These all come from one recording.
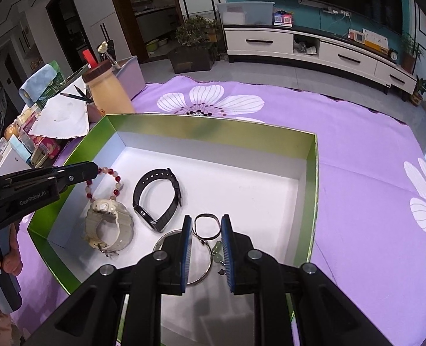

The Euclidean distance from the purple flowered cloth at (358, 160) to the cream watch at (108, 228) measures 35.6 cm.
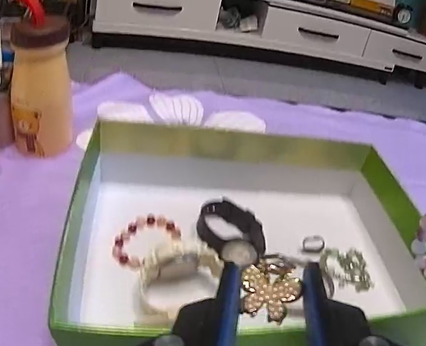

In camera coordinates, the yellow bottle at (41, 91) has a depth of 35.3 cm.
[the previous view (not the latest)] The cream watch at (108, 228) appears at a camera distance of 19.5 cm.
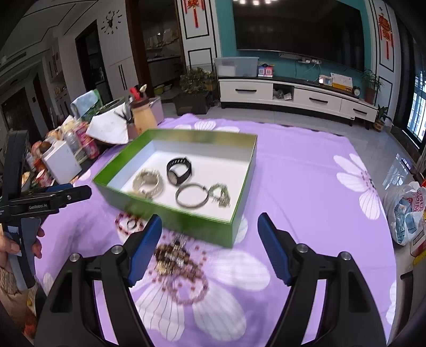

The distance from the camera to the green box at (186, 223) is 20.6 cm.
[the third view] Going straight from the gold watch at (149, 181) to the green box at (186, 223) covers 16.6 cm.
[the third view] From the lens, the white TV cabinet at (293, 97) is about 149.9 cm away.
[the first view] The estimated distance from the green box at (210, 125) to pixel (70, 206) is 22.0 cm.
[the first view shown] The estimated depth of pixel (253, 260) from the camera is 7.2 cm.
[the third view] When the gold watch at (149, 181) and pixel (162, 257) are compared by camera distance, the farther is the gold watch at (149, 181).
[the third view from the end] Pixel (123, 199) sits 21.9 cm from the camera.
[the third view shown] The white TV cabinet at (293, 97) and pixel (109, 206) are 187.9 cm apart.
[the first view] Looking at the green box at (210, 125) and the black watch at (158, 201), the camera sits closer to the green box.
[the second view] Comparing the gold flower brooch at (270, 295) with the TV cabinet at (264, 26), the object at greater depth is the TV cabinet.
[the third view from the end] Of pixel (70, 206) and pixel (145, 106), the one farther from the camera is pixel (145, 106).
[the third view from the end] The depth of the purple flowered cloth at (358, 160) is 20.0 cm.
